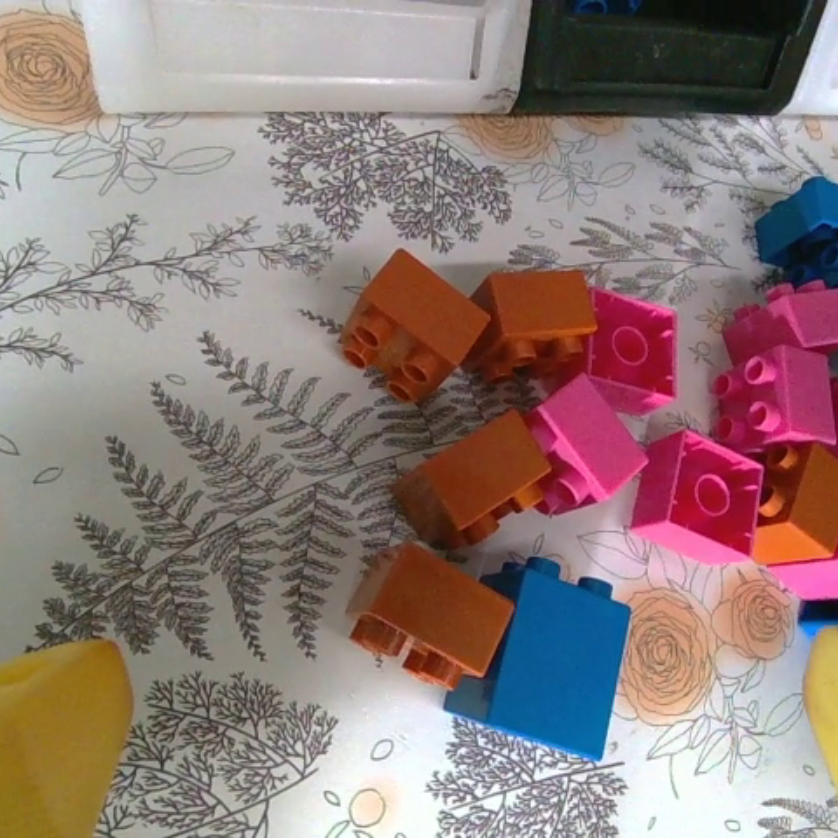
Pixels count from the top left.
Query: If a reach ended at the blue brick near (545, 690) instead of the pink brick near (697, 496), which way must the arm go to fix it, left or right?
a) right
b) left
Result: a
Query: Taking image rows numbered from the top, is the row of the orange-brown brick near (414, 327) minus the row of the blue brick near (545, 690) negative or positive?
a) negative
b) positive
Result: a
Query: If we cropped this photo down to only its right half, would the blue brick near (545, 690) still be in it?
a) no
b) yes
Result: b
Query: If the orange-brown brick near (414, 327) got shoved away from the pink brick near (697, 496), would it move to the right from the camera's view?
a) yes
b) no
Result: b
